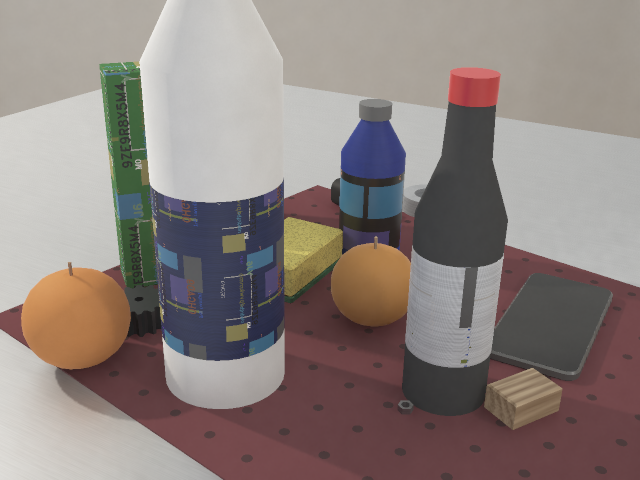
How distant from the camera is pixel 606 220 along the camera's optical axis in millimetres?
852

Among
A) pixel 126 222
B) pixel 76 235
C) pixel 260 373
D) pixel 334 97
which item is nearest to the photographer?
pixel 260 373

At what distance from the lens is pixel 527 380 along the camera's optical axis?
53.4 centimetres

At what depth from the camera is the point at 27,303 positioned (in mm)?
549

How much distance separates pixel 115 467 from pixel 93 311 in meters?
0.115

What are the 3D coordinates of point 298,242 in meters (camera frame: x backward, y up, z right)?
(-0.700, -0.002, -0.020)

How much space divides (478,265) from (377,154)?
0.231 metres

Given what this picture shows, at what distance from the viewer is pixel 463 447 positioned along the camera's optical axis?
1.644 ft

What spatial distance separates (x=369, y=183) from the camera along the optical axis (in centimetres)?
69.7

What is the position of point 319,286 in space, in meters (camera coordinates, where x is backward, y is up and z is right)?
(-0.699, -0.042, 0.000)

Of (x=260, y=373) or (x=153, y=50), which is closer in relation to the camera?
(x=153, y=50)

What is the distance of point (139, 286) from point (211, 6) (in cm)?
28.8

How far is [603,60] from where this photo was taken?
2951mm

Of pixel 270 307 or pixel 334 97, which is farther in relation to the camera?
pixel 334 97

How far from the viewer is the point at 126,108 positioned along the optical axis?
0.623 metres

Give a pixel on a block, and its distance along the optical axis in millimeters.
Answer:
(522, 398), 515 millimeters

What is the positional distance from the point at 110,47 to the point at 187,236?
2610 mm

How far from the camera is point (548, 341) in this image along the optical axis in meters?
0.605
